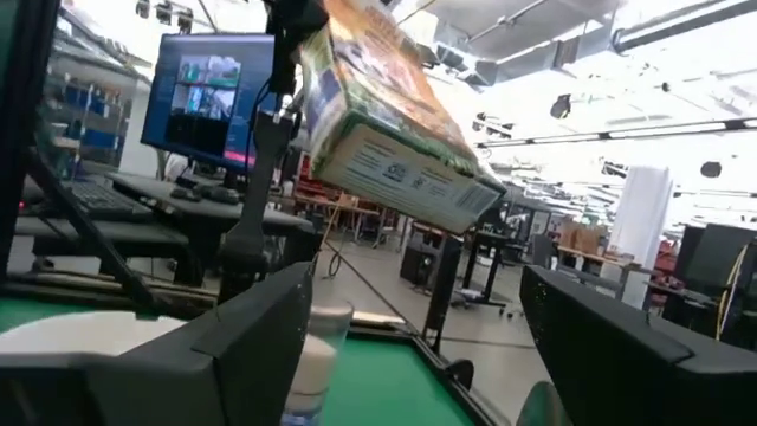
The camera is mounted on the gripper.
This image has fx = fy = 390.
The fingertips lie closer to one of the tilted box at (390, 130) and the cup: the tilted box.
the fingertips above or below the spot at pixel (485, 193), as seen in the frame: Below.
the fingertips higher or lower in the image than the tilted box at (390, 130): Lower.
